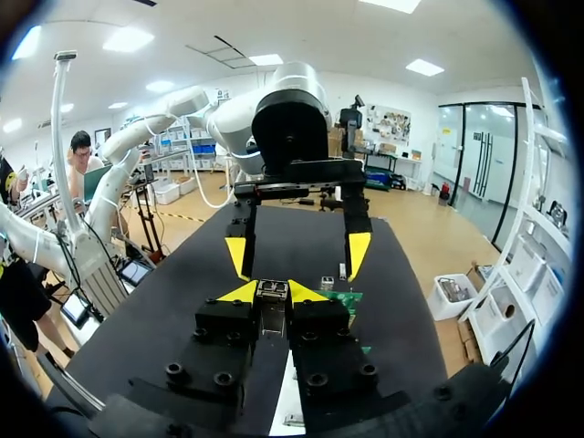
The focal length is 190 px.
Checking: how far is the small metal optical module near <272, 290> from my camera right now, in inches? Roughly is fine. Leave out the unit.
4
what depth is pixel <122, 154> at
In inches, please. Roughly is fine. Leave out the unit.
21
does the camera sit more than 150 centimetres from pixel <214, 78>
Yep.
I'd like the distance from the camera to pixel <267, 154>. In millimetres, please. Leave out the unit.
186
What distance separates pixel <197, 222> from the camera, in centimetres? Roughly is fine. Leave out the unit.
218
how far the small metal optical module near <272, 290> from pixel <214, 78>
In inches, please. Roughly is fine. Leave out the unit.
203
